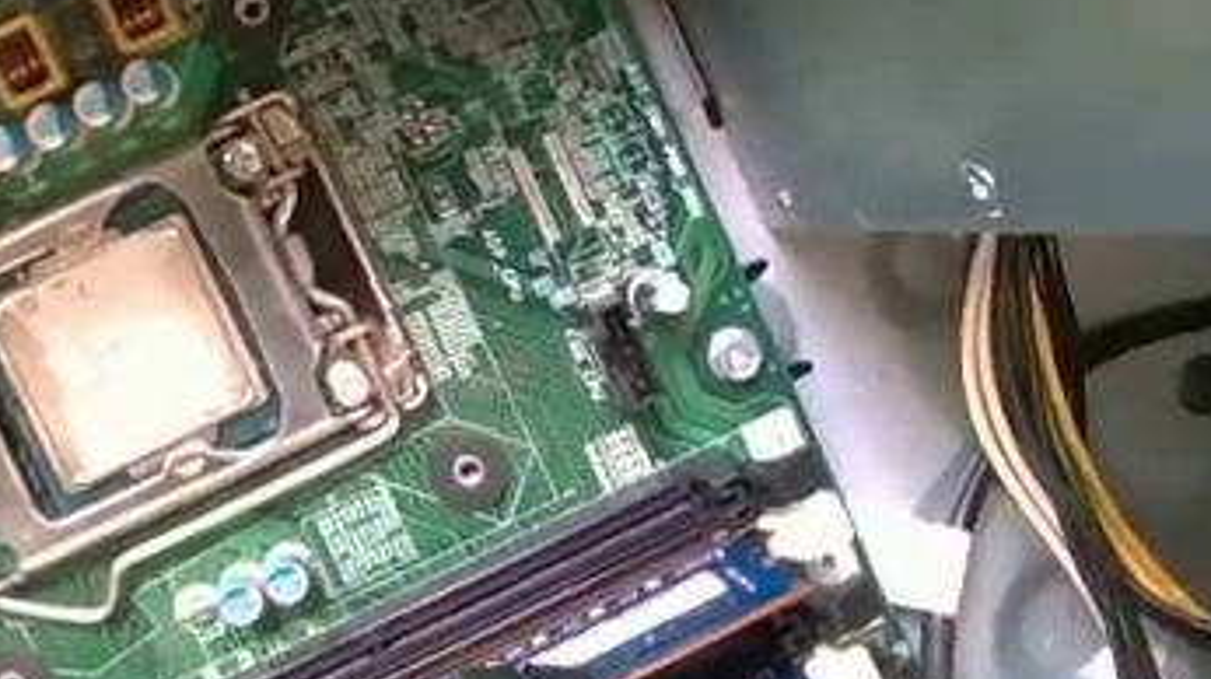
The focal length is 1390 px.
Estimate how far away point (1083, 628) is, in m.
0.23
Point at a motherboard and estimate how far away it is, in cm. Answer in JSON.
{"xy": [12, 264], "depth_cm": 19.6}
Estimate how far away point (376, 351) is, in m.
0.20
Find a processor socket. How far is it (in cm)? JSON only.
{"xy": [176, 348], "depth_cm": 19.8}
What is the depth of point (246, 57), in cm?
20.1
